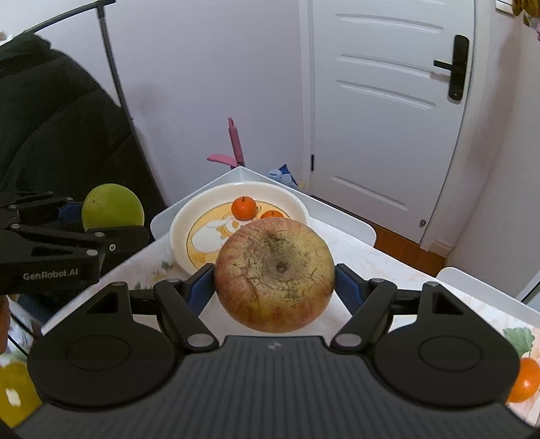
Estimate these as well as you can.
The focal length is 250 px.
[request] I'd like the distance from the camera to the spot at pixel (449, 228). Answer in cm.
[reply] 108.8 centimetres
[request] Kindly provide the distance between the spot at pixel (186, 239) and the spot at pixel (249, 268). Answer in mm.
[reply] 281 millimetres
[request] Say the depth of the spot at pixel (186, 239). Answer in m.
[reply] 0.367 metres
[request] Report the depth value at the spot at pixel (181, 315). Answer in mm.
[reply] 68 millimetres
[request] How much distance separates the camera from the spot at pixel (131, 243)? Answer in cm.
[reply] 16.3 centimetres
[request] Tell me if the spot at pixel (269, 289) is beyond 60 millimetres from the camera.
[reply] yes
